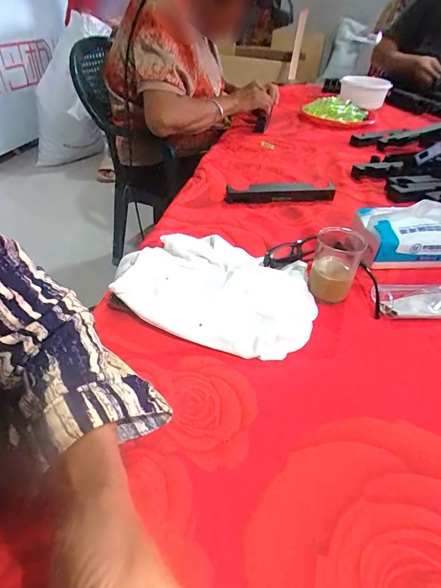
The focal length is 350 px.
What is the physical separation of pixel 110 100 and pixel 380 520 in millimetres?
1049

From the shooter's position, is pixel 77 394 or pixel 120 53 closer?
pixel 77 394

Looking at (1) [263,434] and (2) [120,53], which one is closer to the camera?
(1) [263,434]

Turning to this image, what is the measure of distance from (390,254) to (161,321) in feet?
1.003

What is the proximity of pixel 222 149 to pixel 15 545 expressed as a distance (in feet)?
2.574

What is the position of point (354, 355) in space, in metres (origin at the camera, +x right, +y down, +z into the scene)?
(0.138, 0.064, 0.357)

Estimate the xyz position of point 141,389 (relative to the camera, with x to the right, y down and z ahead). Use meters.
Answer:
(-0.067, 0.081, 0.294)

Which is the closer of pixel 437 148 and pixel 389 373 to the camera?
pixel 389 373

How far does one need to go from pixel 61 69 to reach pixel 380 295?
2.040 m

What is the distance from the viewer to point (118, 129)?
949 mm

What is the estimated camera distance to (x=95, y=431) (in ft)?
0.773

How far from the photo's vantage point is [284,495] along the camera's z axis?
0.258m

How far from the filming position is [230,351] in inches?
14.00

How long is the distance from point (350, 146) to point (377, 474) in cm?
77.0

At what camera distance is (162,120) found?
77.9 centimetres

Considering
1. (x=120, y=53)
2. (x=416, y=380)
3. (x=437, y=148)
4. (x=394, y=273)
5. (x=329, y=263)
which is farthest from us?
(x=120, y=53)

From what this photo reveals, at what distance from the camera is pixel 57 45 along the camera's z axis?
5.903ft

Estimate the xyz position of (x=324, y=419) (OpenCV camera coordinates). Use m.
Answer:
(0.091, 0.110, 0.302)

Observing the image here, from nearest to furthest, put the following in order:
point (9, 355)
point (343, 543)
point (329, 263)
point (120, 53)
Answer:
point (343, 543) → point (9, 355) → point (329, 263) → point (120, 53)

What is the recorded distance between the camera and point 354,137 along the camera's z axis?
84.9 cm

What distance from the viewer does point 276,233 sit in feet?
1.757

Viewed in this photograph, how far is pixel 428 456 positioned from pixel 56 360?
12.17 inches

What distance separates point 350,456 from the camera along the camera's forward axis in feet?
0.919
